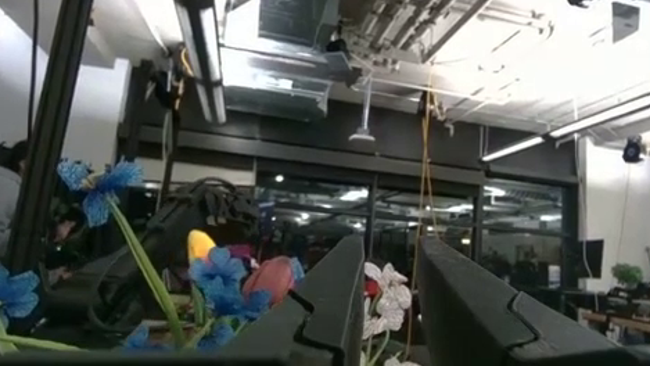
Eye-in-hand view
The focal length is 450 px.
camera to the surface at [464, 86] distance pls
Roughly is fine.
426 cm.

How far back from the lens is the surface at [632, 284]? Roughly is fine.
337 cm.

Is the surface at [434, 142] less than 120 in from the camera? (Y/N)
N.

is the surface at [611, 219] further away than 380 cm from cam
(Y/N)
Y.

